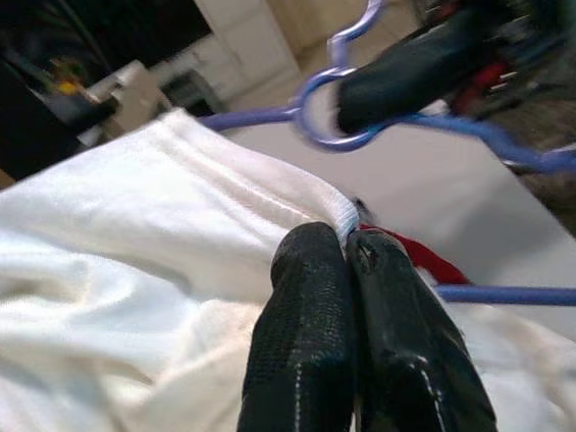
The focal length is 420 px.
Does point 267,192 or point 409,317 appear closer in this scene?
point 409,317

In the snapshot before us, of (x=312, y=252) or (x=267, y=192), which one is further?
(x=267, y=192)

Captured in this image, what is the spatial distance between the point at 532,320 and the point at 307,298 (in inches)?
10.50

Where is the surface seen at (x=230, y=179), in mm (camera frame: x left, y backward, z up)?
(16, -115, 10)

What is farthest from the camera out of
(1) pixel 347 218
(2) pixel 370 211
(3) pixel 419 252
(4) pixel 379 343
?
(2) pixel 370 211

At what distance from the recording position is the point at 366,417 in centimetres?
6.1

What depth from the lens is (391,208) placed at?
0.412 meters

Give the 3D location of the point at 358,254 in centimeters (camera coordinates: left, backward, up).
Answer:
(-1.4, -8.1, -0.7)

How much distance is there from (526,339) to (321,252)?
0.238 metres

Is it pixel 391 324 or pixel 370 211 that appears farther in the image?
pixel 370 211

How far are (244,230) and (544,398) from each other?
0.214m

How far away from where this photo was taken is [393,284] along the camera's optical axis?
6.9 centimetres

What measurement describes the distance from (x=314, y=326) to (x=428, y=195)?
369 millimetres

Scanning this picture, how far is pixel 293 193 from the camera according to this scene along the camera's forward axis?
0.345 feet

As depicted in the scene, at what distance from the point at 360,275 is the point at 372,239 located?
0.010 m

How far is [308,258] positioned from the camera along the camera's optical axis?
0.245 feet

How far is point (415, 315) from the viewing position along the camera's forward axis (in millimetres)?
63

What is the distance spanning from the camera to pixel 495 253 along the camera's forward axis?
1.066ft

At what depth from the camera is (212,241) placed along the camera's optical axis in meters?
0.113

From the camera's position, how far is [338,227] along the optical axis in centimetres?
9.6

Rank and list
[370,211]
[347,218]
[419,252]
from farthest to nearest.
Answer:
[370,211], [419,252], [347,218]

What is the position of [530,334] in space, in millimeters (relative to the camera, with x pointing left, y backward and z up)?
(-153, -255, -75)

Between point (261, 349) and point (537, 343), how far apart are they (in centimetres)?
25.2
